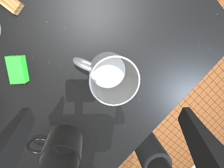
Input: quick check: the block at (17, 69) or the mug at (111, 77) closer to cam?
Output: block
Input: quick check: pixel (131, 138) or pixel (197, 100) closer to cam?
Output: pixel (131, 138)
Input: What's the distance from my viewpoint to pixel (57, 93) in cm? Number only.
Output: 37
